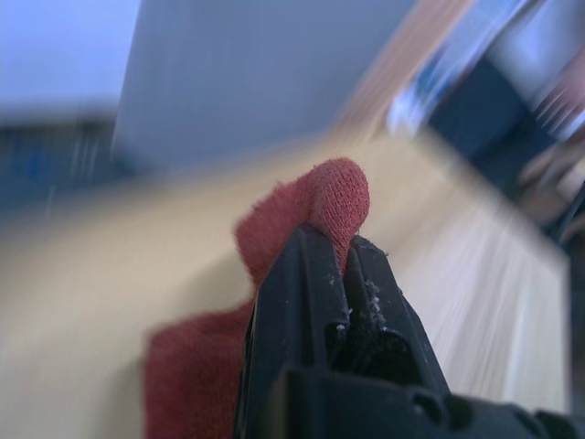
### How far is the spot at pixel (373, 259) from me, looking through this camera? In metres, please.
0.080 metres

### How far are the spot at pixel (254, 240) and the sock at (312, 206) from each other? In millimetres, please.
22 millimetres

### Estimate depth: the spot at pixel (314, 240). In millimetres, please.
79 millimetres

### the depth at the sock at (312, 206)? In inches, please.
3.7 inches

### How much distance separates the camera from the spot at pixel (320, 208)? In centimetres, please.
8.8 centimetres

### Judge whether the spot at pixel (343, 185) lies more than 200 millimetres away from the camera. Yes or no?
no

